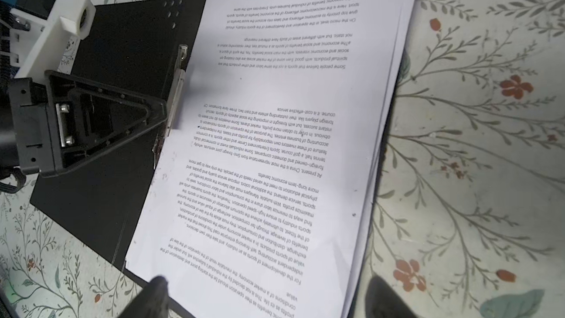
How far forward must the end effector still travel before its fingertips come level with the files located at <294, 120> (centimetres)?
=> 16
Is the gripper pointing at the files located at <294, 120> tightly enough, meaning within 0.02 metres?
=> Nope.
